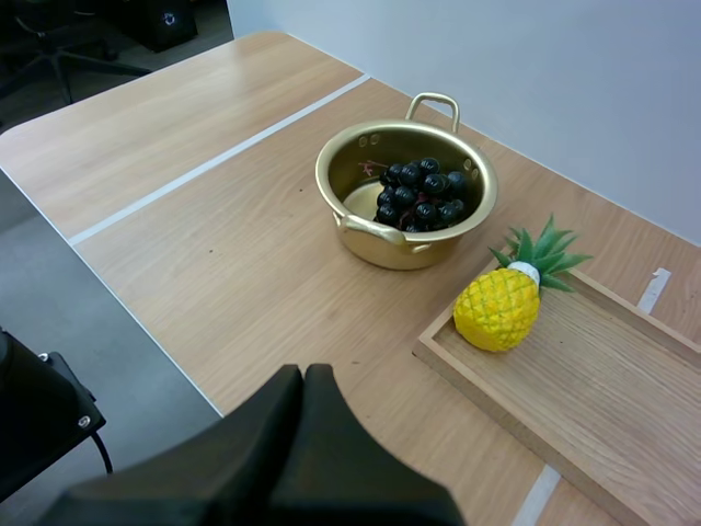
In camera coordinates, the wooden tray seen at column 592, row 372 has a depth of 13.5 in.
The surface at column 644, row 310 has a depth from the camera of 15.4 in.
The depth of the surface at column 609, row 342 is 14.1 in.
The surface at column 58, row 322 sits 44.8 in from the camera.
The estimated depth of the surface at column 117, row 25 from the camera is 80.4 in.
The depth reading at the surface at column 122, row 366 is 42.3 in.
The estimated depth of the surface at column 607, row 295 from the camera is 14.6 in.
